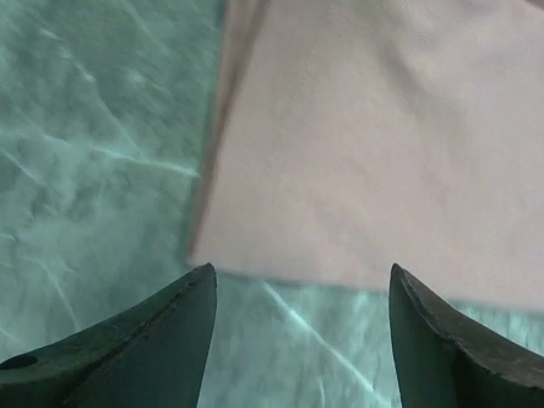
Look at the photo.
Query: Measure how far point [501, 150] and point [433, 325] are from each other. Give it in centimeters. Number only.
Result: 14.1
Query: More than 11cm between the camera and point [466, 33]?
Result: yep
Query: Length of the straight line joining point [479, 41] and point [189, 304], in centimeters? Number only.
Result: 15.9
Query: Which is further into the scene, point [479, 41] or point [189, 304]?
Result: point [479, 41]
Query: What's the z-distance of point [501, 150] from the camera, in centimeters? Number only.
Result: 20.6
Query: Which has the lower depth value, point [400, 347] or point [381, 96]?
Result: point [400, 347]
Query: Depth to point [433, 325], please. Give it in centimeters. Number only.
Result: 9.3
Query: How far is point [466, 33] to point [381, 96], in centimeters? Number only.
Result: 4.5
